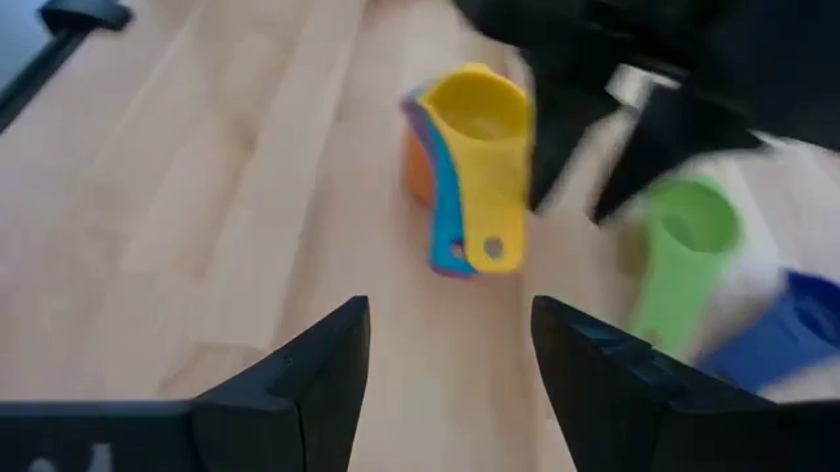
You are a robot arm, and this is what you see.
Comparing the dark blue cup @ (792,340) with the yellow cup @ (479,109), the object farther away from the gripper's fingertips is the dark blue cup.
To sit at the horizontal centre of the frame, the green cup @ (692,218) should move left.
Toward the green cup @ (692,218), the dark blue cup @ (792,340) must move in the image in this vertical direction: up.
